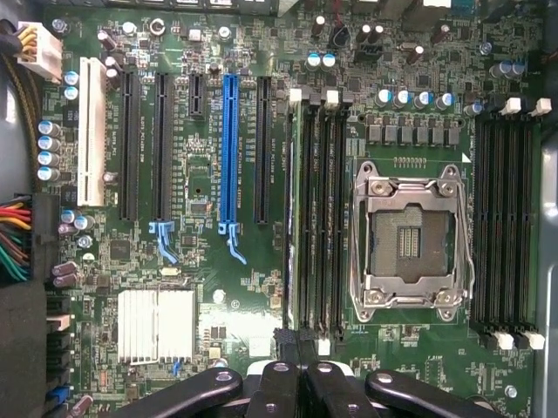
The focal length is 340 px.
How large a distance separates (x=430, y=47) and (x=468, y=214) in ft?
0.37

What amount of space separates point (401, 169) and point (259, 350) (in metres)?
0.15

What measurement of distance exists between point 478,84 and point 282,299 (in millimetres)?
193

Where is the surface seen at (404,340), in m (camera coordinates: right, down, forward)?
(0.084, 0.085, 0.225)

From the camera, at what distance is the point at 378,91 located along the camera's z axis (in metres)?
0.22

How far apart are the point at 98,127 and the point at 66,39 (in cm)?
6.2

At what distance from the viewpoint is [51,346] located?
0.20m

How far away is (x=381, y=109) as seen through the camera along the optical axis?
22.3 cm

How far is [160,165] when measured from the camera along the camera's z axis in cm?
20.5

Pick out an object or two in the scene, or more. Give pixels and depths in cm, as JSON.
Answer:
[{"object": "ribbed silver heat sink", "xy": [157, 324], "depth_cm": 20.6}]

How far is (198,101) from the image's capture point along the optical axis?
0.679ft

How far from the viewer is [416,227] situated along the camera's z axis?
0.729 ft

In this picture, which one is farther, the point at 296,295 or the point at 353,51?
the point at 353,51

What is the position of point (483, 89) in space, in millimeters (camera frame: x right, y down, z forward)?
(137, -83, 227)

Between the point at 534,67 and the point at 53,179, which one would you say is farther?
the point at 534,67

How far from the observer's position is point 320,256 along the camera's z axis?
0.719 ft

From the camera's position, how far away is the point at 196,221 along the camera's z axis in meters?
0.22
